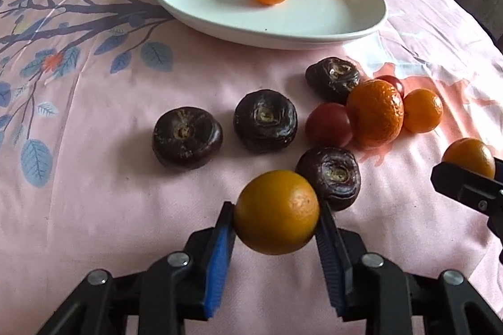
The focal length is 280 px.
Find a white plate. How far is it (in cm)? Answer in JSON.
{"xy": [344, 13], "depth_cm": 28.0}
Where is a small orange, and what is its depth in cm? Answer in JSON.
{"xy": [374, 103], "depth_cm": 16.3}
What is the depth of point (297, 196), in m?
0.105
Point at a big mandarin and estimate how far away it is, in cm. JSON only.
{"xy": [277, 206], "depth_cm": 10.1}
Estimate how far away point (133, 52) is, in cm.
20.7
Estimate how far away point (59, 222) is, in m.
0.123
